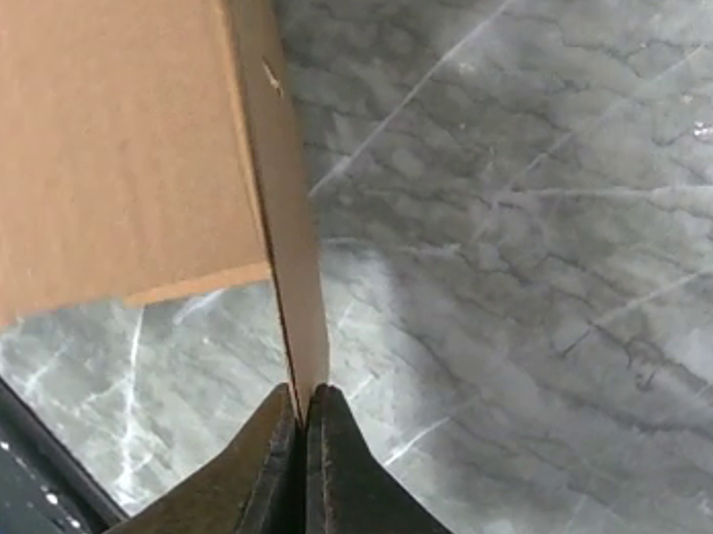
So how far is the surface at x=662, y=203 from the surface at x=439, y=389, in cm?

~8 centimeters

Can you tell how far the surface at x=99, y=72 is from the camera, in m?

It's 0.12 meters away.

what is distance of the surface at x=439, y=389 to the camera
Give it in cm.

Its depth is about 23 centimeters.

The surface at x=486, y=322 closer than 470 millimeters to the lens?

Yes

